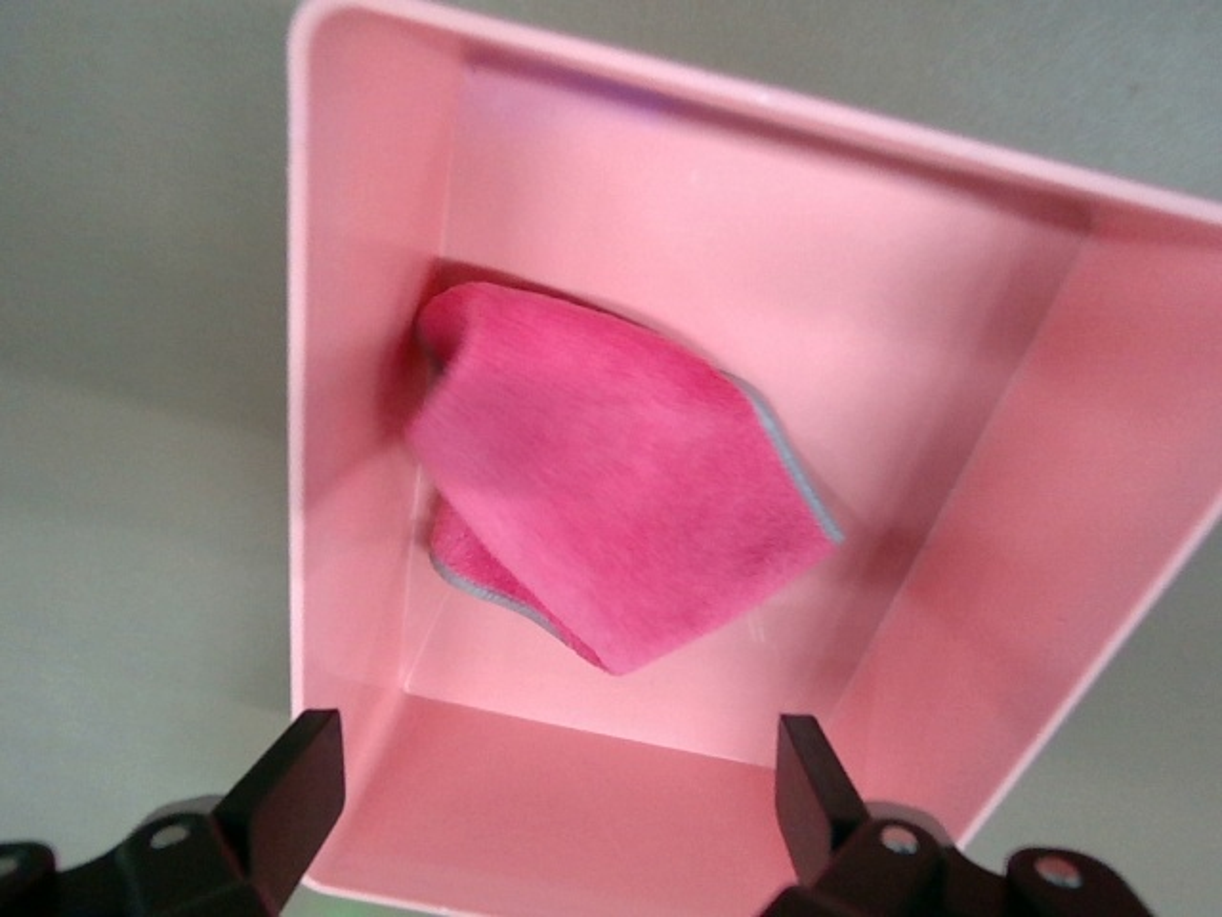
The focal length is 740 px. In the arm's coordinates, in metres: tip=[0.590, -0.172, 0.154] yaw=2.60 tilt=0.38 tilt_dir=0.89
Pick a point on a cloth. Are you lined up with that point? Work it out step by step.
Cloth: at (611, 488)
Spot straight below the gripper: (601, 461)
Gap right in the picture ≈ 0.004 m
Gap up in the picture ≈ -0.012 m
Picture right, in the arm's axes = (cos(yaw), sin(yaw)) = (cos(2.60), sin(2.60)) = (-0.857, 0.516)
Picture up, in the arm's axes = (-sin(yaw), cos(yaw)) = (-0.516, -0.857)
Move = gap right × picture right + gap up × picture up = 0.004 × (-0.857, 0.516) + (-0.012) × (-0.516, -0.857) = (0.003, 0.012) m
New position = tip + move = (0.590, -0.172) + (0.003, 0.012) = (0.593, -0.160) m
Length of the move = √(0.003² + 0.012²) = 0.012 m
Lined up (within 0.02 m)? 0.012 < 0.02, so yes
